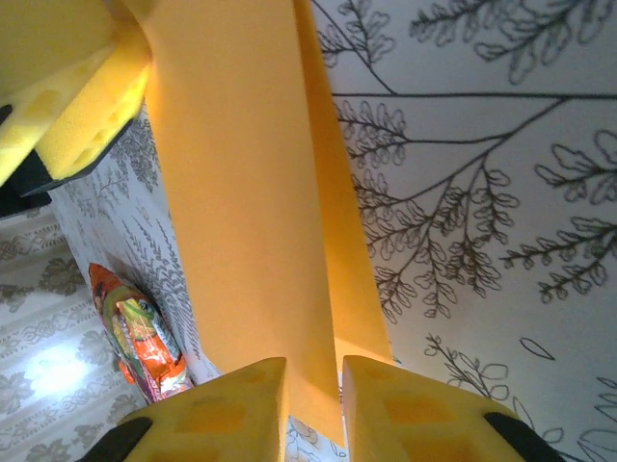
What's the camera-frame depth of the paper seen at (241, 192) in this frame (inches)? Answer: about 4.6 in
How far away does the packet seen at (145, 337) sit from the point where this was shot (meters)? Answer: about 0.241 m
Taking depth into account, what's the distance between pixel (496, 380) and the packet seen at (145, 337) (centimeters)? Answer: about 22.4 cm
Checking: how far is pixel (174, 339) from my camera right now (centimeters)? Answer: about 27.0 cm
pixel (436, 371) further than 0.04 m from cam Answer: yes
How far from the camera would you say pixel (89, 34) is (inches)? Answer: about 3.9 in
